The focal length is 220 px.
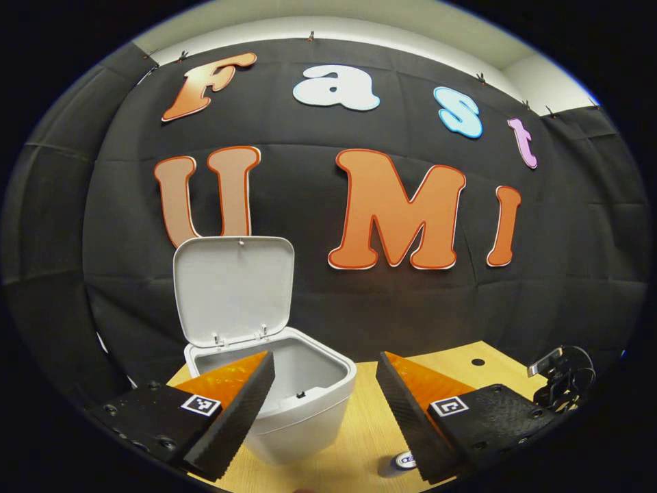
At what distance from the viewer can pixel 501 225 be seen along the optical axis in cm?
59.6

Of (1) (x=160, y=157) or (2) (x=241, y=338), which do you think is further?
(1) (x=160, y=157)

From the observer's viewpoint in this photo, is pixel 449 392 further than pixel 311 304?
No

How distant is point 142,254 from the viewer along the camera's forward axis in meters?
0.488

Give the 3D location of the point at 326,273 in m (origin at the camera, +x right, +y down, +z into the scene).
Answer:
(-0.006, 0.081, 0.570)

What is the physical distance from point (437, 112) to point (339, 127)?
0.356 m

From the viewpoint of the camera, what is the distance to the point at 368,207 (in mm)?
543

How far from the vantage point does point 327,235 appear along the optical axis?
0.552 meters

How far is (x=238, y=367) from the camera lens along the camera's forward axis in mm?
108

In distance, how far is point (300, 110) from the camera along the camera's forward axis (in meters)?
0.505

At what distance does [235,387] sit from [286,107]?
68.2 cm

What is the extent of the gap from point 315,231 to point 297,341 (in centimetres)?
30.0

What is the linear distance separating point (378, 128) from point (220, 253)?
0.546m

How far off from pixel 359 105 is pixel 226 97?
0.415 metres

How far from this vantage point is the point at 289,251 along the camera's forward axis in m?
0.423

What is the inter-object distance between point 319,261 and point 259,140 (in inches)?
15.95

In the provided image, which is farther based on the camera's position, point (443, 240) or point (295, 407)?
point (443, 240)

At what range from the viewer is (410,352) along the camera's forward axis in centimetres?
66.4

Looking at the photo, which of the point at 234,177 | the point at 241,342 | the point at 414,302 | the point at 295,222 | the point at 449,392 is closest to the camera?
the point at 449,392

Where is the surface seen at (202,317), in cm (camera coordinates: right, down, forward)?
(-21.7, 13.8, 31.5)

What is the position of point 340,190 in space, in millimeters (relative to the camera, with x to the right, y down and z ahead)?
(31, -161, 539)

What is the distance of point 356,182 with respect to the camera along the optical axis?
0.533 m

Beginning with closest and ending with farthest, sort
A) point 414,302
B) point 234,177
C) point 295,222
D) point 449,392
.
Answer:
point 449,392 < point 234,177 < point 295,222 < point 414,302
